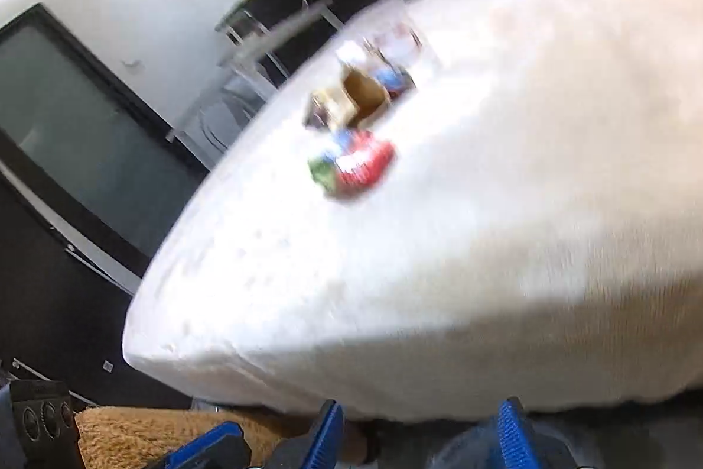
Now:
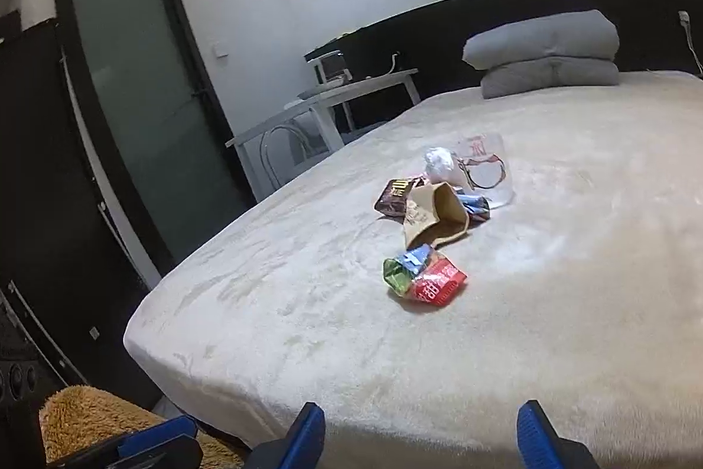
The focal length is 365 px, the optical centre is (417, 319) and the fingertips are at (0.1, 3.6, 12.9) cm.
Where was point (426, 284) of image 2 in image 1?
[352, 167]
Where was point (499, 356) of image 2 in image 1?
[448, 211]
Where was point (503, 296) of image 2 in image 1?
[437, 148]
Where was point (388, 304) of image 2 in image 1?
[326, 206]
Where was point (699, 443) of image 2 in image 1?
out of view
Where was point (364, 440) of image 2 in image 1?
[340, 358]
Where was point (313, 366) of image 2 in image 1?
[273, 298]
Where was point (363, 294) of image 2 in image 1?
[302, 208]
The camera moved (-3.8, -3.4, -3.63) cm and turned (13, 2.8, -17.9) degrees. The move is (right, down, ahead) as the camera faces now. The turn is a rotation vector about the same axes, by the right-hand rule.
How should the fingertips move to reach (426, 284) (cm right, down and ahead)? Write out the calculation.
In image 1: (352, 167)
Lens distortion: small
Without the rotation = (352, 167) rotated by (-13, -2.8, 17.9) degrees = (373, 241)
Parallax in x = 373 - 426 = -53 px
Pixels from centre = 373 - 417 = -44 px
Depth = (focal length * move right - pixels from centre * move ahead) / parallax = (365 * (-3.8) - (-44) * (-3.63)) / (-53) = (-1387 - 159.72) / (-53) = -1546.72 / (-53) = 29.2 cm
Right of the camera = (x - centre x) * depth / focal length = (426 - 417) * 29.2 / 365 = 0.7 cm
Down from the camera = (y - centre y) * depth / focal length = (284 - 319) * 29.2 / 365 = -2.8 cm
From the fingertips = (right, down, depth) - fingertips = (0.7, -2.8, 29.2) - (0.1, 3.6, 12.9) = (0.6, -6.4, 16.3) cm
Between the fingers? no
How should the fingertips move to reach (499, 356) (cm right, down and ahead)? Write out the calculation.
In image 1: (448, 211)
Lens distortion: small
Without the rotation = (448, 211) rotated by (-13, -2.8, 17.9) degrees = (447, 307)
Parallax in x = 447 - 499 = -52 px
Pixels from centre = 447 - 417 = 30 px
Depth = (focal length * move right - pixels from centre * move ahead) / parallax = (365 * (-3.8) - 30 * (-3.63)) / (-52) = (-1387 - (-108.9)) / (-52) = -1278.1 / (-52) = 24.6 cm
Right of the camera = (x - centre x) * depth / focal length = (499 - 417) * 24.6 / 365 = 5.5 cm
Down from the camera = (y - centre y) * depth / focal length = (356 - 319) * 24.6 / 365 = 2.5 cm
From the fingertips = (right, down, depth) - fingertips = (5.5, 2.5, 24.6) - (0.1, 3.6, 12.9) = (5.4, -1.1, 11.7) cm
Between the fingers? no
